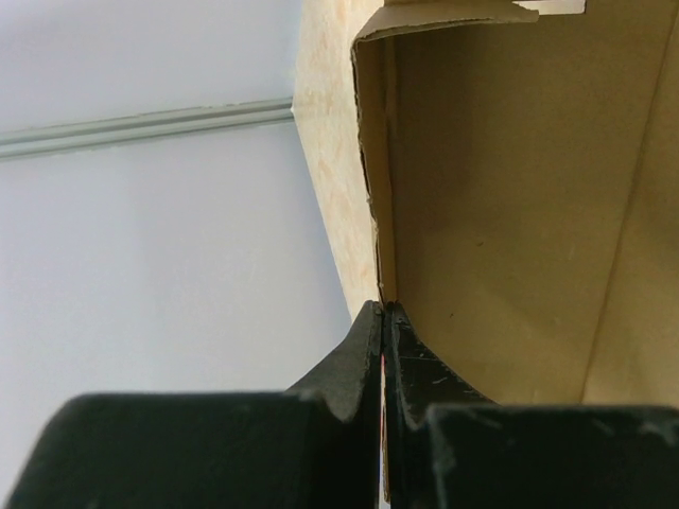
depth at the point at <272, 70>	71.2 cm
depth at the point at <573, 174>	16.1 cm
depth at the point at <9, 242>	69.5 cm
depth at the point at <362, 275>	55.5 cm
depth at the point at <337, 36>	45.0 cm
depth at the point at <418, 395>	7.6 cm
